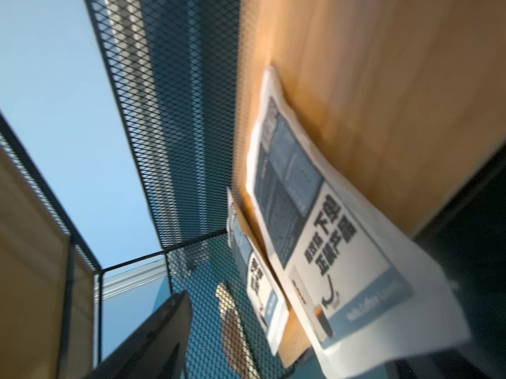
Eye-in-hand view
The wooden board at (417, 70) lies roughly 92 millimeters from the fingertips.
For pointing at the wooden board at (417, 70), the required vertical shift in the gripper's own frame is up.
